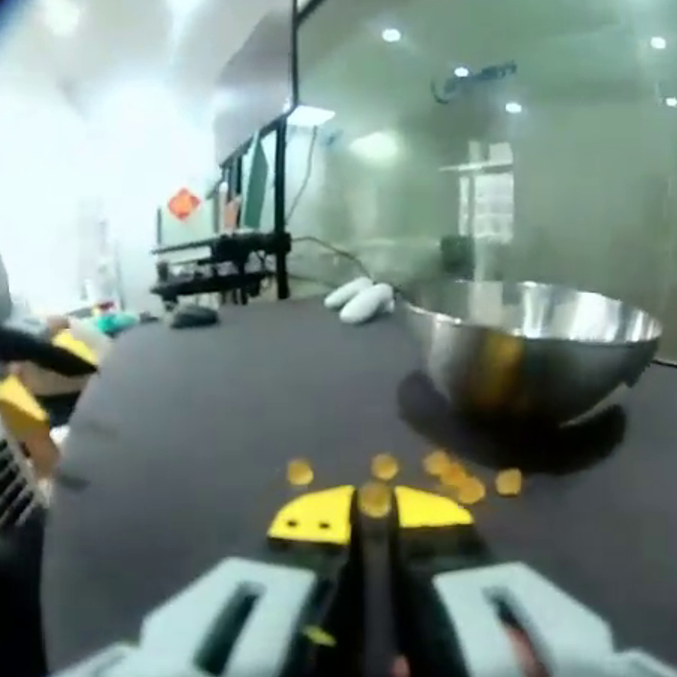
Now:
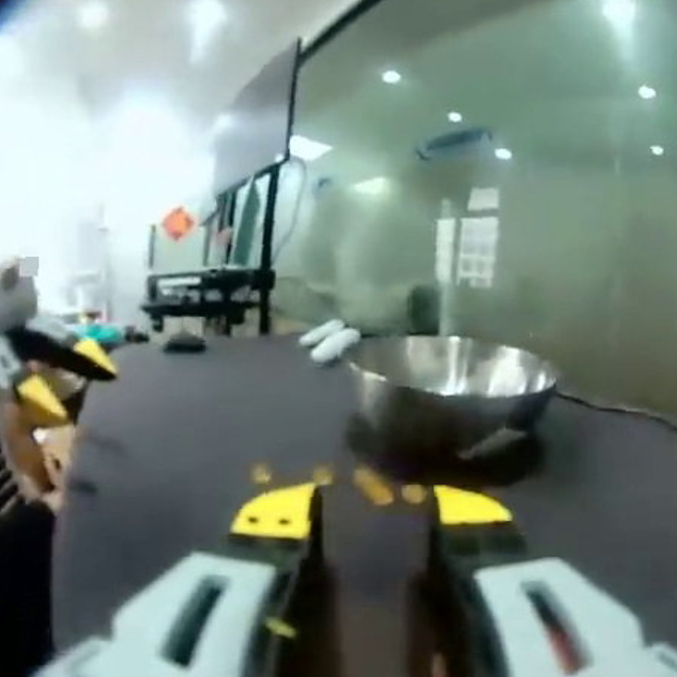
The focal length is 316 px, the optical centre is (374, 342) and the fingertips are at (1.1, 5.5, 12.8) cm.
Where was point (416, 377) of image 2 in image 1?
[488, 324]
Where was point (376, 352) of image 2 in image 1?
[433, 297]
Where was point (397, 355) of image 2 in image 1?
[461, 299]
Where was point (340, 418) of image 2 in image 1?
[388, 382]
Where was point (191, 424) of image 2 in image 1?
[204, 406]
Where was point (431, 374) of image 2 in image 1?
[501, 323]
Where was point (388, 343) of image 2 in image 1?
[448, 286]
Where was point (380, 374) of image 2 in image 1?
[453, 316]
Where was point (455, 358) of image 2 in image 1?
[530, 303]
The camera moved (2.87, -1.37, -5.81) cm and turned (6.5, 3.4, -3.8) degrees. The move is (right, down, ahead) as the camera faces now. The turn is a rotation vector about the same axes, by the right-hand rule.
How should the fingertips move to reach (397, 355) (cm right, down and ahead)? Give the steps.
Match in image 1: (461, 299)
Lens distortion: too large to triangulate
Depth by eye ≈ 35.5 cm
Right of the camera = (x − centre x) × depth ÷ focal length = (397 − 374) × 35.5 ÷ 316 = 2.6 cm
Down from the camera = (y − centre y) × depth ÷ focal length = (355 − 342) × 35.5 ÷ 316 = 1.5 cm
Offset = (right, down, depth) − fingertips = (2.6, 1.5, 35.5) − (1.1, 5.5, 12.8) = (1.5, -4.0, 22.7) cm
Between the fingers? no
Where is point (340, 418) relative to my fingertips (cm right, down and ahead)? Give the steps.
Match in image 1: (388, 382)
Lens distortion: too large to triangulate
Depth by eye ≈ 35.0 cm
Right of the camera ≈ -3.9 cm
Down from the camera ≈ 8.5 cm
Offset = (right, down, depth) − fingertips = (-3.9, 8.5, 35.0) − (1.1, 5.5, 12.8) = (-5.0, 3.0, 22.2) cm
Between the fingers? no
